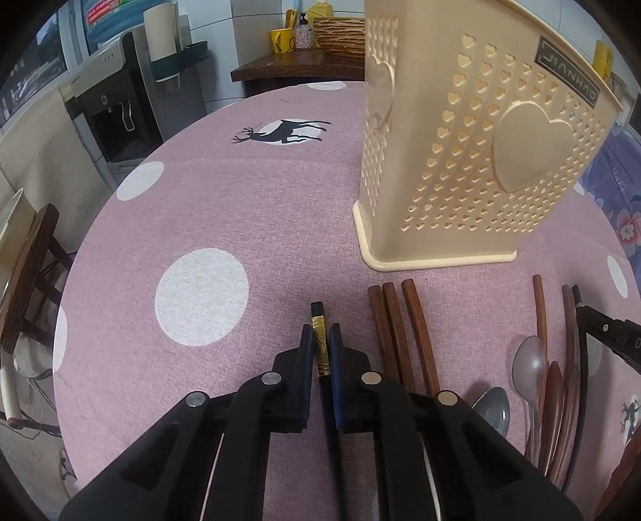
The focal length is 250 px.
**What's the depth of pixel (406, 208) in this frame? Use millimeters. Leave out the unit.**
106

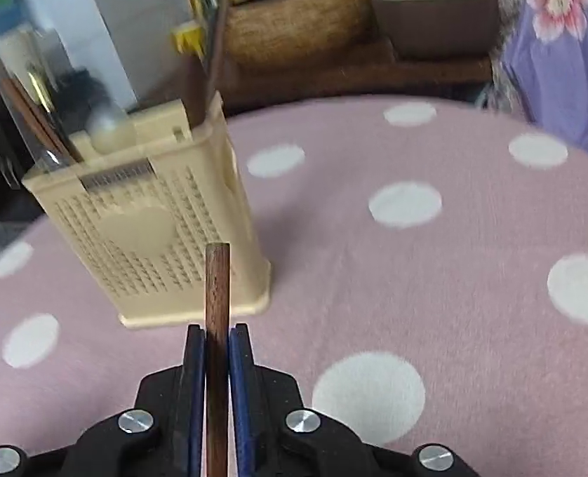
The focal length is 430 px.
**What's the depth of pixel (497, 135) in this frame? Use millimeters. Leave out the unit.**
452

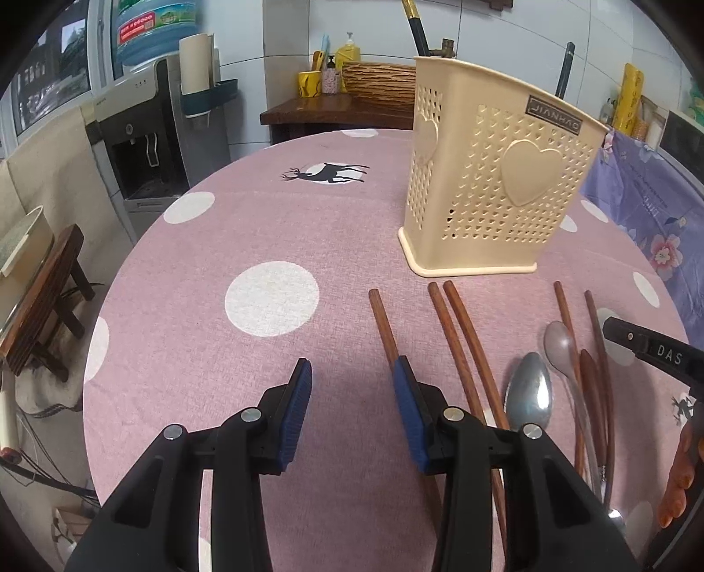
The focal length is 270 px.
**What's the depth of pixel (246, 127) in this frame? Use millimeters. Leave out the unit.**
704

